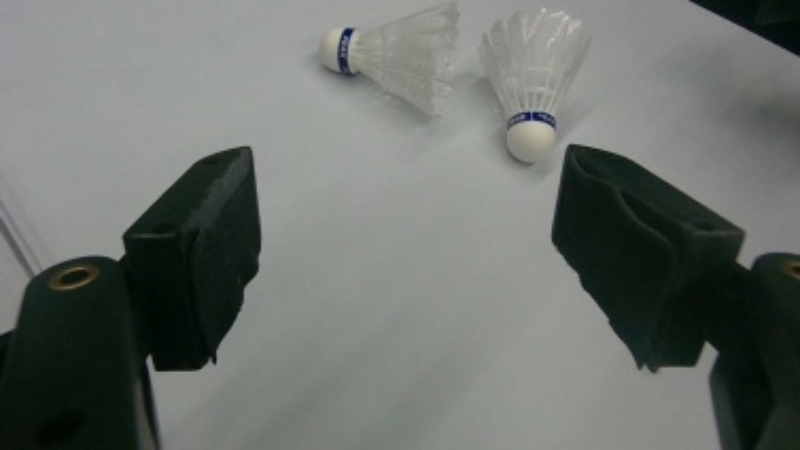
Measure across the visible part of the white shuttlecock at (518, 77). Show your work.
Physical size ≈ 5.2 cm
Endpoints: (481, 64), (563, 94)
Apparent size = sqrt((563 - 481)^2 + (94 - 64)^2) = 87 px
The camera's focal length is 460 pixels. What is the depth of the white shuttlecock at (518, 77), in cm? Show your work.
Distance from the camera = focal length * physical size / apparent size = 460 * 5.2 / 87 = 27.5 cm
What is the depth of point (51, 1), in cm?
28.8
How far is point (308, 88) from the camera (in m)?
0.276
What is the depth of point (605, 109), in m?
0.314
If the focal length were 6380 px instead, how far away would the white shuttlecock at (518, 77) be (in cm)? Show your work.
Distance from the camera = focal length * physical size / apparent size = 6380 * 5.2 / 87 = 381.3 cm
